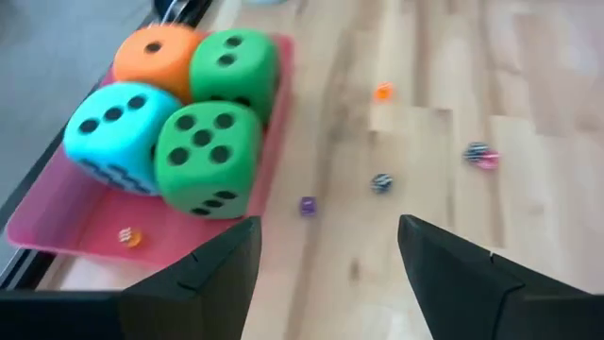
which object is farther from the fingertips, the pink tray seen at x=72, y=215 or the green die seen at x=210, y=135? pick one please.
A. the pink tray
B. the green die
A
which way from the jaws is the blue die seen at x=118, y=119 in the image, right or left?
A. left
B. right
A
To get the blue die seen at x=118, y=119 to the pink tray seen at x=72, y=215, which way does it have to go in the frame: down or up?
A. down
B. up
A
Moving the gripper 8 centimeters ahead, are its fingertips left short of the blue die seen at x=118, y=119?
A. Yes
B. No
A
